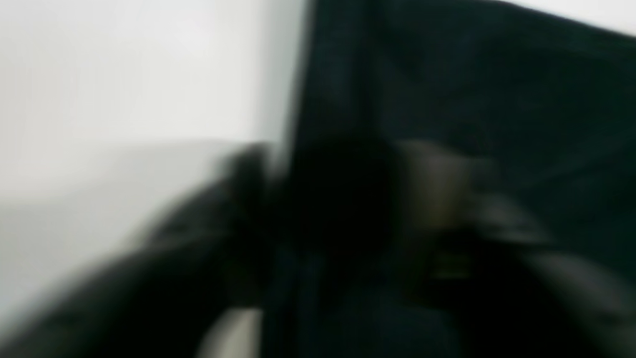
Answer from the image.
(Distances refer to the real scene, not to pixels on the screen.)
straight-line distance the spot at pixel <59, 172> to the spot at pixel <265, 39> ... 8 centimeters
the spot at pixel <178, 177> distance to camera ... 13 centimeters
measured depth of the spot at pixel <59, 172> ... 13 centimeters
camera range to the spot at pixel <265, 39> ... 14 centimeters
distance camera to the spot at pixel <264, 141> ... 13 centimeters
